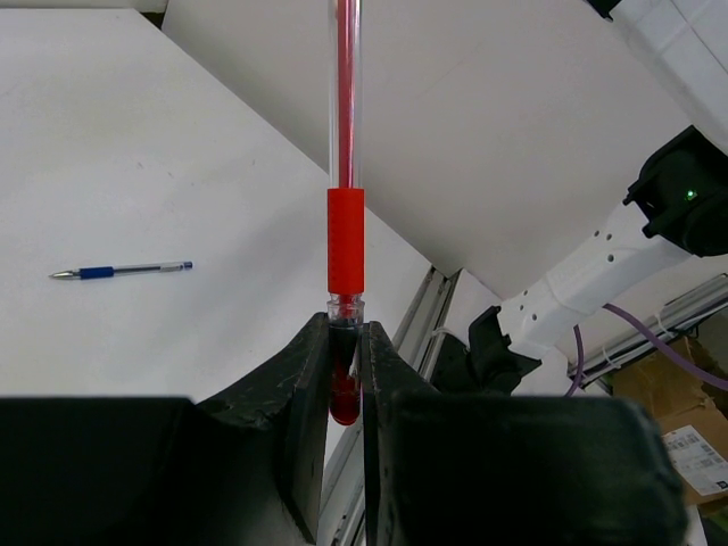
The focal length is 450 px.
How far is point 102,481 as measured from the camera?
3.0 cm

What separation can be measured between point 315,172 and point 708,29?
594 millimetres

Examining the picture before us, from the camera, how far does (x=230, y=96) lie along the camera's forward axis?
0.781 metres

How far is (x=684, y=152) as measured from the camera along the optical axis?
1.187 feet

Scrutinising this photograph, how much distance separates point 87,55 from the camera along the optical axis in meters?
0.634

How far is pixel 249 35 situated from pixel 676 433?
38.68 inches

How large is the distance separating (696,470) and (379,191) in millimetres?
712

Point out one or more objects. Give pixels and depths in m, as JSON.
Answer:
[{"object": "red pen", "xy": [345, 229], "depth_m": 0.121}]

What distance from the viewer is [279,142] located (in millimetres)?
777

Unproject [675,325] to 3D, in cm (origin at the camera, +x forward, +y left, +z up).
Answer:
(72.6, -51.0, -8.0)

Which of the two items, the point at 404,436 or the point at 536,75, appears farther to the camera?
the point at 536,75

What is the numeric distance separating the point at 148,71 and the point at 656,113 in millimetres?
757

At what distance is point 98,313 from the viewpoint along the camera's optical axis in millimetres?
419

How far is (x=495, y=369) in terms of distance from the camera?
0.520 m

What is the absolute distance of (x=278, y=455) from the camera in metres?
0.064

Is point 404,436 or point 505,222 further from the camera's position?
point 505,222

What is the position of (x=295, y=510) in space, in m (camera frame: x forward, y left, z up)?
(0.078, 0.012, -0.041)

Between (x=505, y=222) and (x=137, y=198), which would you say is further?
(x=505, y=222)
